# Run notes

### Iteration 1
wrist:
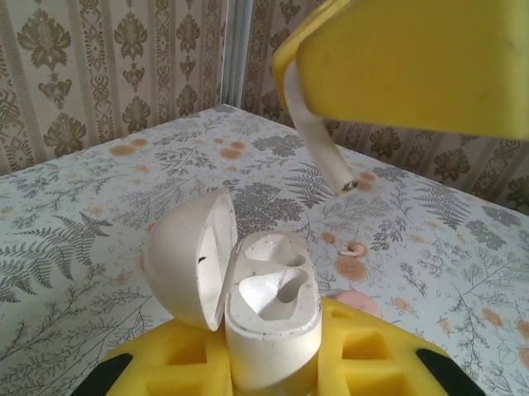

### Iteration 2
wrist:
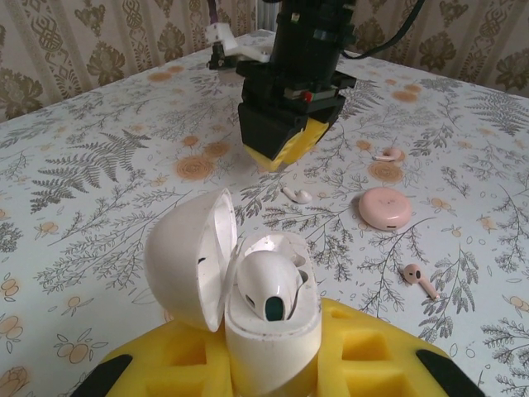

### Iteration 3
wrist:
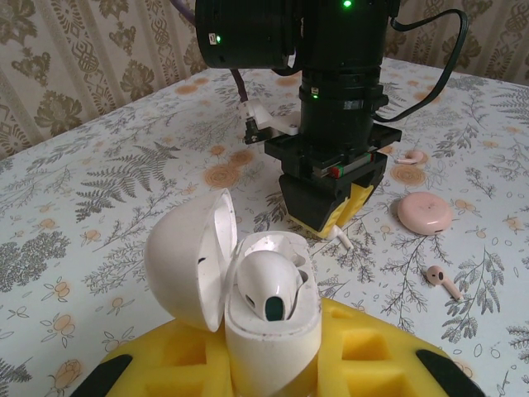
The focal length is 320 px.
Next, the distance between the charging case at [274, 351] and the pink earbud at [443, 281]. 25.4 cm
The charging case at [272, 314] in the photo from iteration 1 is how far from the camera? 6.5 cm
